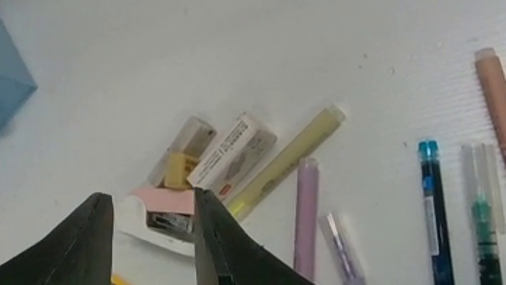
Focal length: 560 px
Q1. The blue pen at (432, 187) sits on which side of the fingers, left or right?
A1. Right, judging by the image.

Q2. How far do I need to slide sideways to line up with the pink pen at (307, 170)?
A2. Maybe 8.5 cm to the right.

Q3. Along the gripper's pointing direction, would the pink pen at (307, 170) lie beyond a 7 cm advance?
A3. yes

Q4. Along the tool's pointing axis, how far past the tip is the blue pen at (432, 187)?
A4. It's 7.9 cm.

